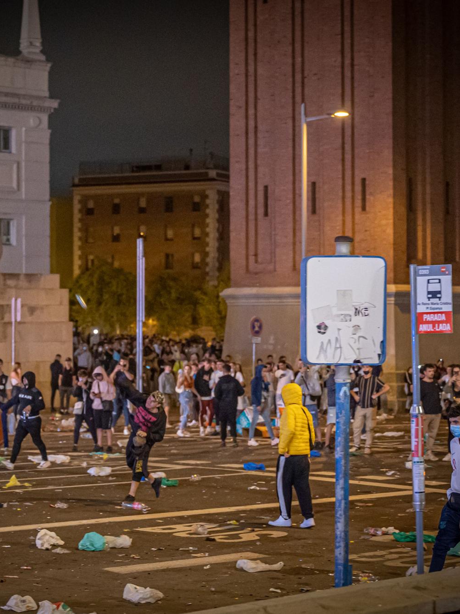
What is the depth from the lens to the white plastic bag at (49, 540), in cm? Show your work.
Edge pixels: (34, 543), (64, 543)
Real size across the line of sight ≈ 31.4 cm
Size in the image = 64 - 34 = 30 px
Focal length ≈ 1220 px
Distance = focal length * real size / size in the image = 1220 * 31.4 / 30 = 1276.9 cm
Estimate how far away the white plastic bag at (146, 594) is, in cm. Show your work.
Edge pixels: (123, 588), (163, 597)
Real size across the line of sight ≈ 34.1 cm
Size in the image = sqrt((163 - 123)^2 + (597 - 588)^2) = 41 px
Distance = focal length * real size / size in the image = 1220 * 34.1 / 41 = 1014.7 cm
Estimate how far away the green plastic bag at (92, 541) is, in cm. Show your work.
Edge pixels: (77, 545), (107, 545)
Real size across the line of sight ≈ 30.9 cm
Size in the image = 107 - 77 = 30 px
Distance = focal length * real size / size in the image = 1220 * 30.9 / 30 = 1256.6 cm
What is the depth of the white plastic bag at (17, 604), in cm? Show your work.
Edge pixels: (1, 606), (36, 609)
Real size across the line of sight ≈ 28.7 cm
Size in the image = sqrt((36 - 1)^2 + (609 - 606)^2) = 35 px
Distance = focal length * real size / size in the image = 1220 * 28.7 / 35 = 1000.4 cm
